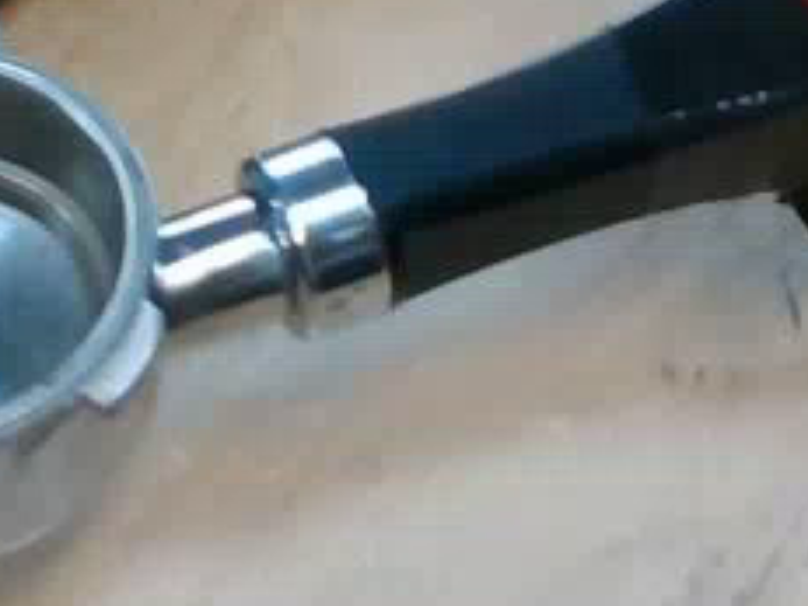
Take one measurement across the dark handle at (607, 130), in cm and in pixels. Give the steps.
True size ≈ 2.5 cm
Edges: (574, 47), (641, 216)
Size in pixels = √((641 - 574)² + (216 - 47)²) = 182 px
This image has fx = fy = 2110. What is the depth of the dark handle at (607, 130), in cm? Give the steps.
Distance = focal length · true size / size in pixels = 2110 · 2.5 / 182 = 29.0 cm
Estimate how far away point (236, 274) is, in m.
0.278
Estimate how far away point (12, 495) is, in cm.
27.1
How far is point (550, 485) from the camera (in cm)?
33.9
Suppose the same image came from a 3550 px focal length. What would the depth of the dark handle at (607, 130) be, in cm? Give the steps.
Distance = focal length · true size / size in pixels = 3550 · 2.5 / 182 = 48.8 cm
